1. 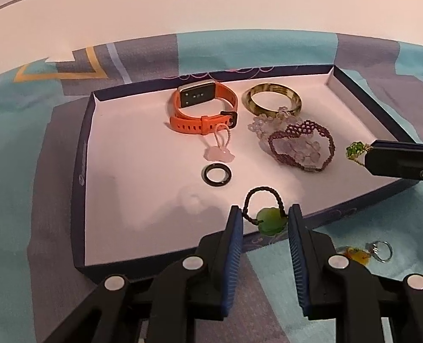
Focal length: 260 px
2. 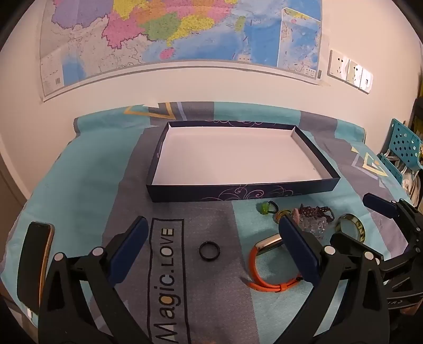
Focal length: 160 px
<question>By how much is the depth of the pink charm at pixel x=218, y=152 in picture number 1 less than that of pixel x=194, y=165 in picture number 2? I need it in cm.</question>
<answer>4.4cm</answer>
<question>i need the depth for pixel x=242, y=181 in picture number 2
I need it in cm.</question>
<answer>24.0cm</answer>
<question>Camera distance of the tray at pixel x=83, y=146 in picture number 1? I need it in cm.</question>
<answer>20.3cm</answer>
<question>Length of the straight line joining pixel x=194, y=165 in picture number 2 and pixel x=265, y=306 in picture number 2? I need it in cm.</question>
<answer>22.3cm</answer>
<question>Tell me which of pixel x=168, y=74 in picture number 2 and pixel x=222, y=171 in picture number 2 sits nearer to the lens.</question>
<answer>Pixel x=222, y=171 in picture number 2</answer>
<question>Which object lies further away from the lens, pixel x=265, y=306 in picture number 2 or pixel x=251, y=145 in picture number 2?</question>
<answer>Pixel x=251, y=145 in picture number 2</answer>
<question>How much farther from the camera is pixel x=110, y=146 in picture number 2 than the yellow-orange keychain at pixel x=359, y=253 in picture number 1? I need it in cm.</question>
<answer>15.3cm</answer>
